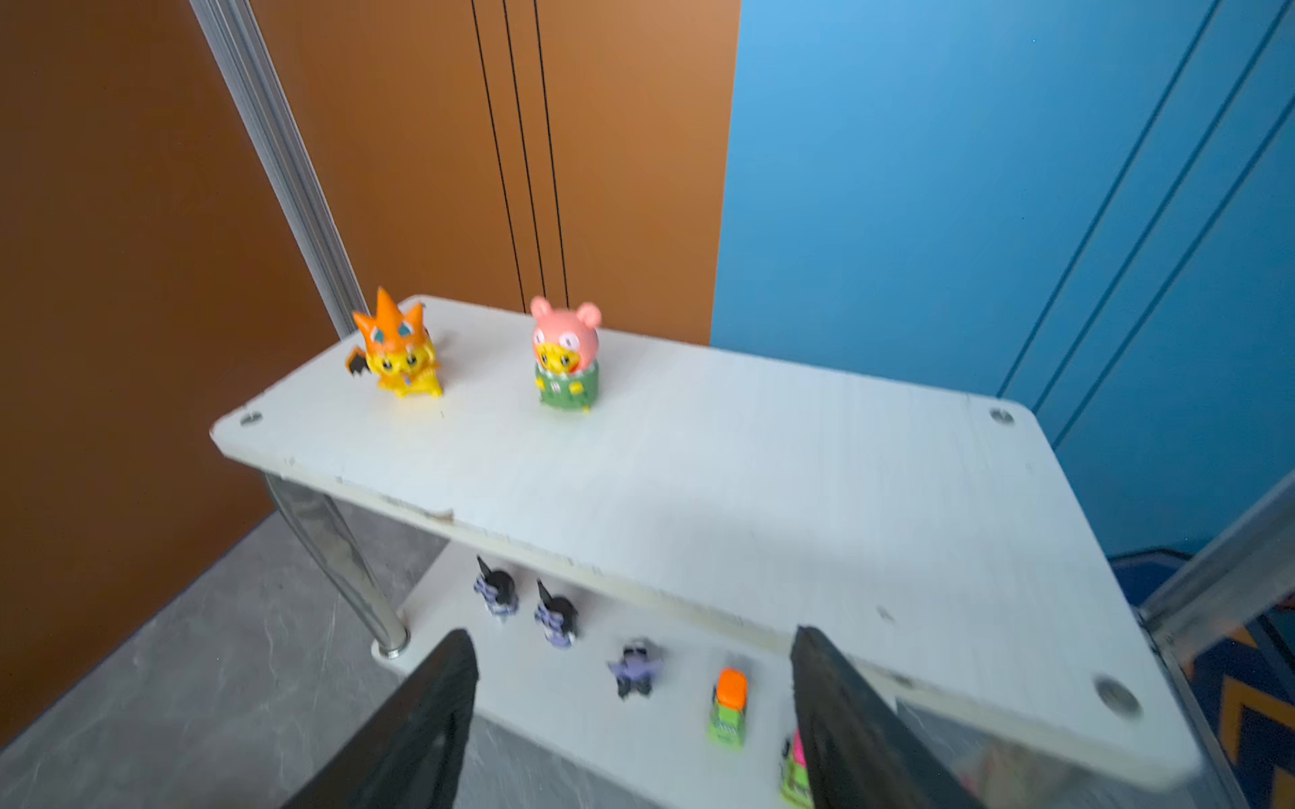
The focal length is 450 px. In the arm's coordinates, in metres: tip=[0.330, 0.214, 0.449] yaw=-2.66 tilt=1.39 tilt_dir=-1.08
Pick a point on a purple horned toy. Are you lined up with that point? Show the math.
Purple horned toy: pixel (636, 667)
Where the gripper would land if lowered straight down: (644, 795)
Error right in the picture ~ -0.011 m
Error up in the picture ~ 0.147 m
Picture right, in the arm's axes = (cos(yaw), sin(yaw)) = (cos(-2.66), sin(-2.66)) = (-0.886, -0.463)
Picture up, in the arm's axes = (-sin(yaw), cos(yaw)) = (0.463, -0.886)
Move = error right * picture right + error up * picture up = -0.011 * (-0.886, -0.463) + 0.147 * (0.463, -0.886) = (0.078, -0.125) m
New position = tip + move = (0.330, 0.214) + (0.078, -0.125) = (0.408, 0.089) m
Distance to move = sqrt(0.078**2 + (-0.125)**2) = 0.147 m
Lined up (within 0.02 m)? 0.147 >= 0.02, so no
